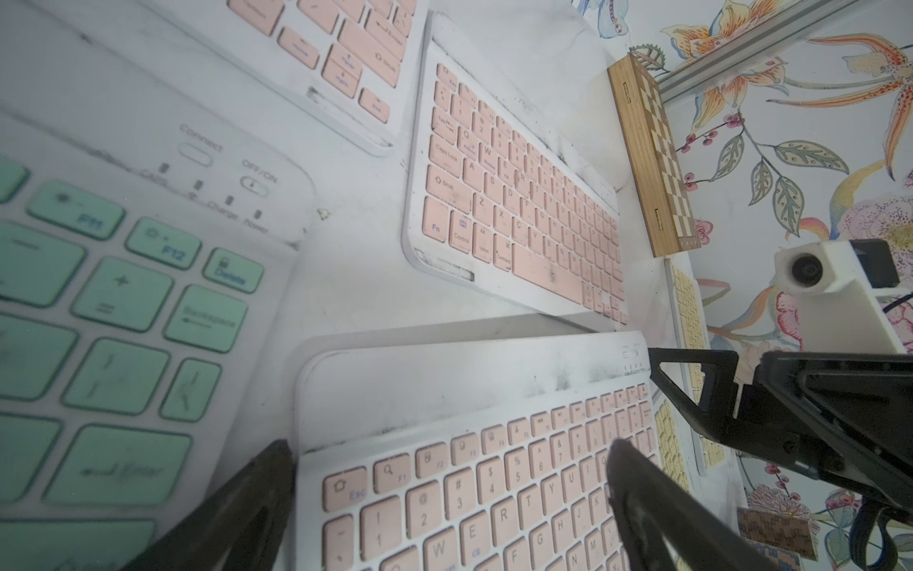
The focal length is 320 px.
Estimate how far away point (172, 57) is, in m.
0.09
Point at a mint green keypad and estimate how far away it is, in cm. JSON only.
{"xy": [125, 292], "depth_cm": 7.7}
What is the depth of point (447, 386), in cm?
12.9
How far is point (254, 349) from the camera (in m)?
0.09
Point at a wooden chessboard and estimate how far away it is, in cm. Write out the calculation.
Position in the image: (642, 113)
Opposite edges: (627, 56), (677, 252)
Apparent size = sqrt((677 - 627)**2 + (252 - 56)**2) = 202 px
Actual size ~ 23.8 cm
Distance from the camera = focal length * actual size / apparent size = 320 * 23.8 / 202 = 37.7 cm
